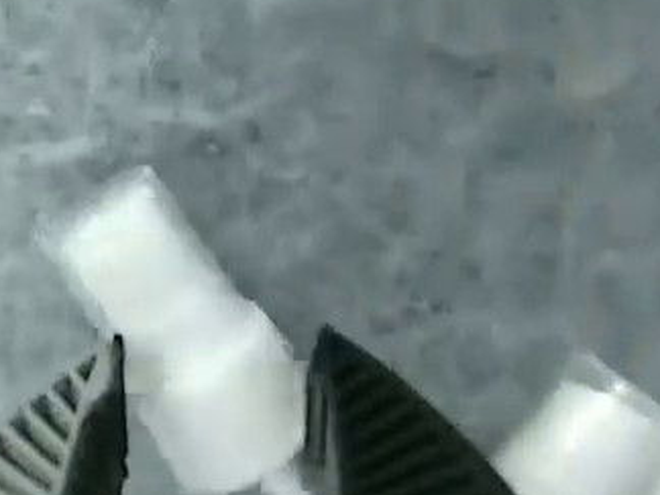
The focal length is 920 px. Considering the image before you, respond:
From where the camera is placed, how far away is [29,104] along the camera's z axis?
13.3 cm

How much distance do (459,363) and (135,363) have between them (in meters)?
0.06

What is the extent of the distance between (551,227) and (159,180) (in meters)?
0.06

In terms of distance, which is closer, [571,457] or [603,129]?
[571,457]

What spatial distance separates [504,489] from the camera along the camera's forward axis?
103 mm

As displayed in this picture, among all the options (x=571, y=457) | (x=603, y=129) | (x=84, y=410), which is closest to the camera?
(x=84, y=410)

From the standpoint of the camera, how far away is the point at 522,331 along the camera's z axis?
0.506 ft

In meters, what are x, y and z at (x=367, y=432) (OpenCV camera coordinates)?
(0.005, 0.023, 0.114)

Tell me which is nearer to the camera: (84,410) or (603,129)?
(84,410)

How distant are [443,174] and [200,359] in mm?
51

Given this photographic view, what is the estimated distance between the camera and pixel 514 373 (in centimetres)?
15.5

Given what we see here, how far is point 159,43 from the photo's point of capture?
0.14 metres

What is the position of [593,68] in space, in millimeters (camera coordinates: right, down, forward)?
(42, -28, 153)

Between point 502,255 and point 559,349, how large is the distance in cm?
1.9

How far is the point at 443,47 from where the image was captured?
14.7 cm

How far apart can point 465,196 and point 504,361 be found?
2.8cm

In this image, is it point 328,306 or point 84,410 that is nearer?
point 84,410

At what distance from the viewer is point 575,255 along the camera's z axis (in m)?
0.15

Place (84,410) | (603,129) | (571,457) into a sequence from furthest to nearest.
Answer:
(603,129) → (571,457) → (84,410)

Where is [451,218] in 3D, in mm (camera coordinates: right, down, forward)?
(19, -5, 150)

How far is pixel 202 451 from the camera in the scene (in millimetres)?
123

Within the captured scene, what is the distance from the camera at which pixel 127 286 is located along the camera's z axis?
0.12 m
